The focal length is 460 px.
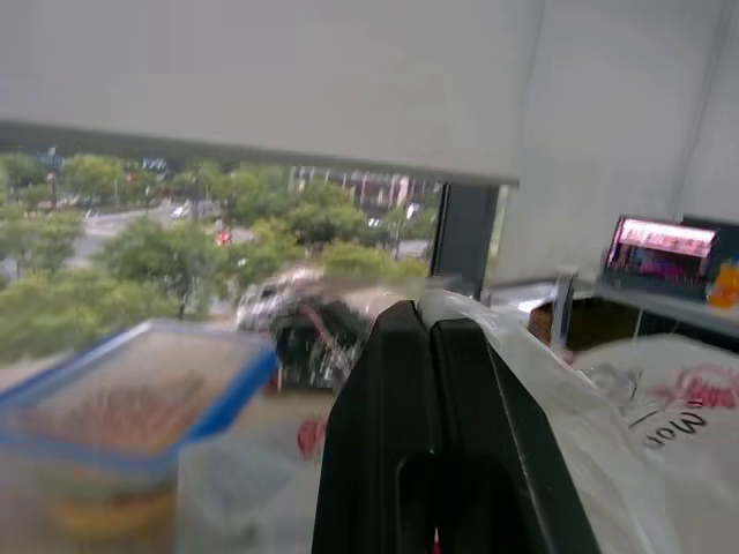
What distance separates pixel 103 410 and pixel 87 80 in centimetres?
44.9

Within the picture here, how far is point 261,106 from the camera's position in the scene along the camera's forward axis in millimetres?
690

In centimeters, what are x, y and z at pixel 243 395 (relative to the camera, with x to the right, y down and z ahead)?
(-9.7, 8.4, 34.4)

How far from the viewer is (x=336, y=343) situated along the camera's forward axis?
48.0 cm

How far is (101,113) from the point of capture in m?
0.568

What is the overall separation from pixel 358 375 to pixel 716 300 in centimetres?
115.9

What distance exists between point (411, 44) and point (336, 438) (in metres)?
0.867

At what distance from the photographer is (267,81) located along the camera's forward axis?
26.80 inches

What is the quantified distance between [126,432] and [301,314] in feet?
0.775

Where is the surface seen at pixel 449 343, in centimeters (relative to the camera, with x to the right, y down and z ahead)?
(1.2, 1.0, 7.4)

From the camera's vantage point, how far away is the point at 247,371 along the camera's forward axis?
366 millimetres

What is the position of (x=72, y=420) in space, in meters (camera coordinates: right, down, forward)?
(-0.181, 0.083, 0.275)

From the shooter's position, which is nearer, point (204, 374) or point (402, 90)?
point (204, 374)

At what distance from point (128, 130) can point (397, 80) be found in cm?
45.6

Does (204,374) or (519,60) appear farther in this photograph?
(519,60)

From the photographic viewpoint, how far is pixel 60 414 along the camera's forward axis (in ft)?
0.916

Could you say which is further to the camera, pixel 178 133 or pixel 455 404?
pixel 178 133

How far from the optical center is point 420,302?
0.100m

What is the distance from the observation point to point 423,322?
0.292 ft

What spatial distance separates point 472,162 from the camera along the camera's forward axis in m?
0.982

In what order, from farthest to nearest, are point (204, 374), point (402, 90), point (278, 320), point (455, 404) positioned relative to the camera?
point (402, 90)
point (278, 320)
point (204, 374)
point (455, 404)

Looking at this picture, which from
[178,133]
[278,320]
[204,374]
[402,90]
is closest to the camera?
[204,374]

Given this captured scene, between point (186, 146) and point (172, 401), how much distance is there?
44.5cm
